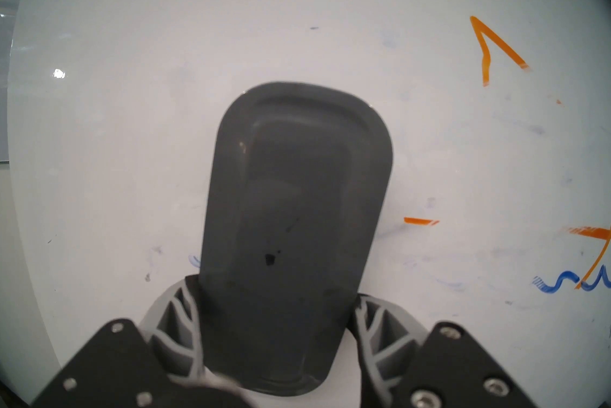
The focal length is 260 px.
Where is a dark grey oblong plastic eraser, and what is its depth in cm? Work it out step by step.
Location: (303, 159)
Endpoints: (205, 217), (366, 258)
Span in the image = sqrt((366 - 205)**2 + (258 - 217)**2) = 166 px
Actual span ~ 6.3 cm
Depth = focal length * actual span / span in the image = 260 * 6.3 / 166 = 9.9 cm
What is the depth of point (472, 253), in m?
0.10
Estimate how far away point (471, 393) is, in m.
0.05
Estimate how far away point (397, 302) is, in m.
0.11
